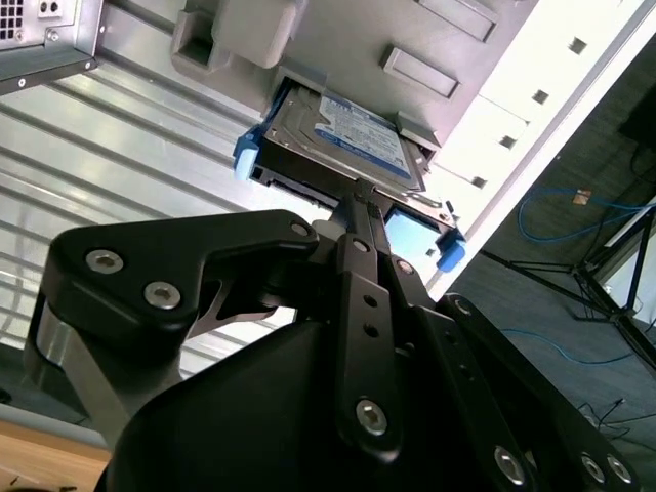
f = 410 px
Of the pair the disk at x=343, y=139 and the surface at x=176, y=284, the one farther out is the disk at x=343, y=139.
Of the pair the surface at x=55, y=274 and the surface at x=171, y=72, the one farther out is the surface at x=171, y=72.
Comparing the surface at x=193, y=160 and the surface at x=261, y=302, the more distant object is the surface at x=193, y=160.
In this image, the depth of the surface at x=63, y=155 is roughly 35.0 cm.
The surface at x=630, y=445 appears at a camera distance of 183.6 cm.
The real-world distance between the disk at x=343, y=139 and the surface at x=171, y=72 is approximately 17.6 cm.
